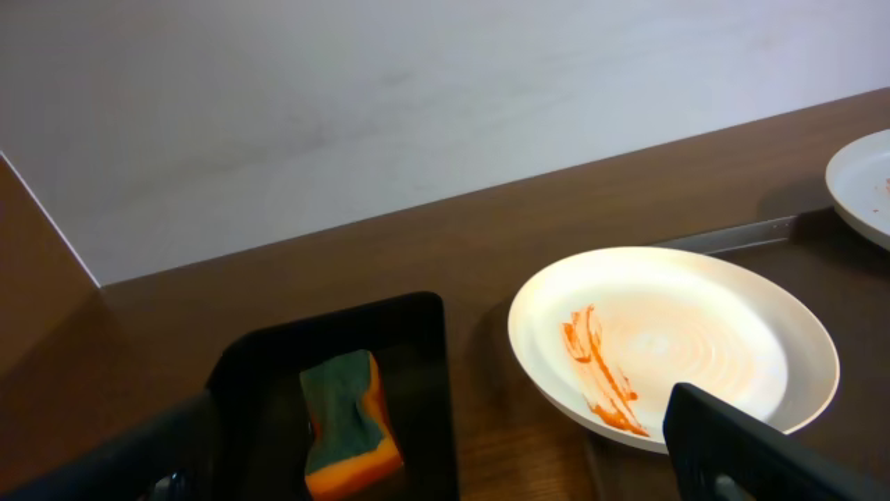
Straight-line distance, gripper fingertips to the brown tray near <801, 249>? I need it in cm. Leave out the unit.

39

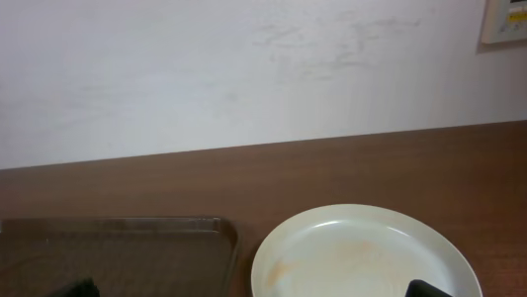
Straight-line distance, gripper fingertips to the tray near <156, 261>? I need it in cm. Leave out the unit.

30

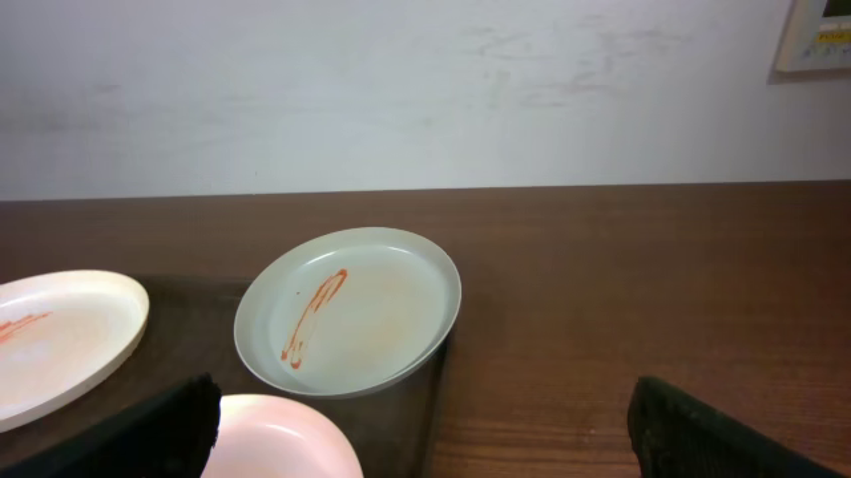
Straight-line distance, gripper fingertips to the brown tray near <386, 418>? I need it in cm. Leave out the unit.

21

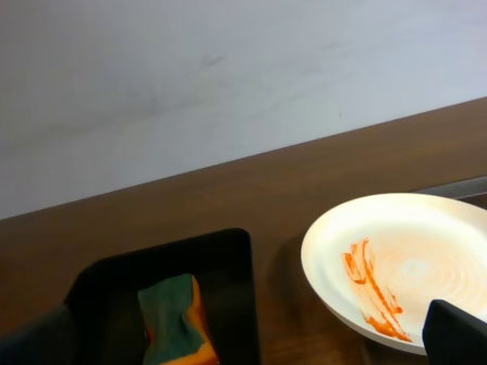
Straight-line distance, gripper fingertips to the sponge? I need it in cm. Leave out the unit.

20

